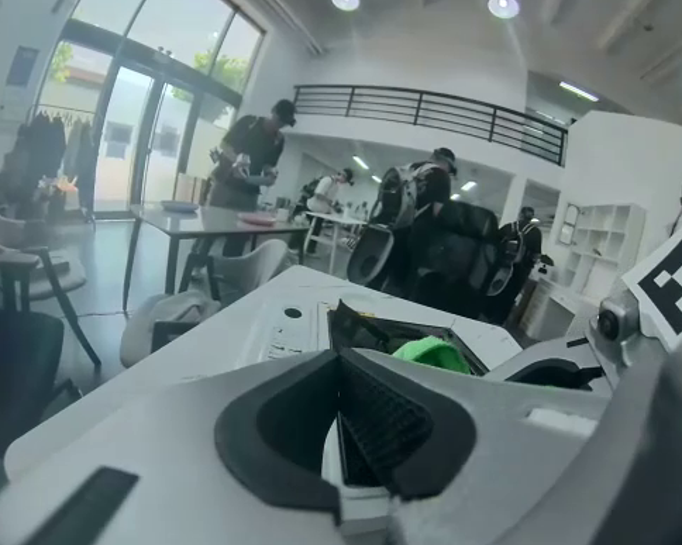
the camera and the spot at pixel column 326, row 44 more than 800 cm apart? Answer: no
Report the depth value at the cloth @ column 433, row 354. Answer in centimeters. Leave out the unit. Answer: 11
